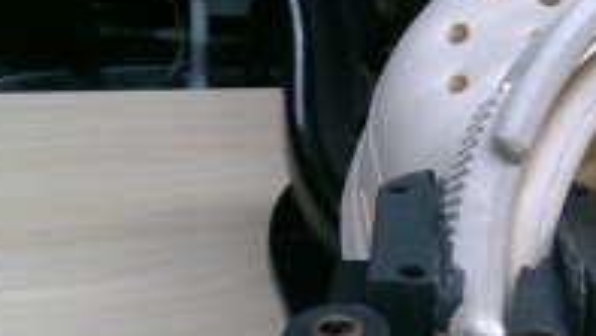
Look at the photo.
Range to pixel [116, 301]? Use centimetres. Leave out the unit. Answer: 37.0
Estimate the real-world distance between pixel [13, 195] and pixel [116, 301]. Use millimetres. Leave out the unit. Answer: 122
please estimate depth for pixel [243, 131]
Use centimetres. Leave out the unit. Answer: 53.6
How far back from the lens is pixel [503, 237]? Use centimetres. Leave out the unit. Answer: 8.4
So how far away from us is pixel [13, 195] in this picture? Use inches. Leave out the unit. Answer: 17.6
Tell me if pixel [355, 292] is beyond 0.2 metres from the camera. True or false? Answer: False
